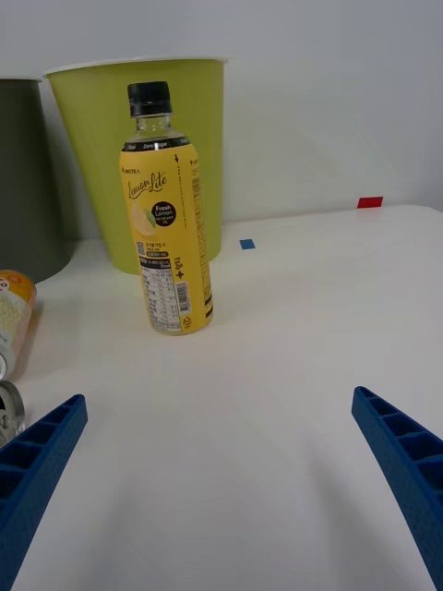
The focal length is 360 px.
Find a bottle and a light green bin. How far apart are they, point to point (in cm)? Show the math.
Bottle: at (161, 177), depth ≈ 26.6 cm
Light green bin: at (94, 109), depth ≈ 35.9 cm
Difference in the image plane ≈ 12.9 cm
Depth difference = 35.9 − 26.6 = 9.3 cm
Distance = √(difference in the image plane² + depth difference²) = √(12.9² + 9.3²) = 15.9 cm
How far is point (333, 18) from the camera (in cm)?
48.1
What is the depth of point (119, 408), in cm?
26.5
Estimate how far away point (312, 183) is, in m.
0.60
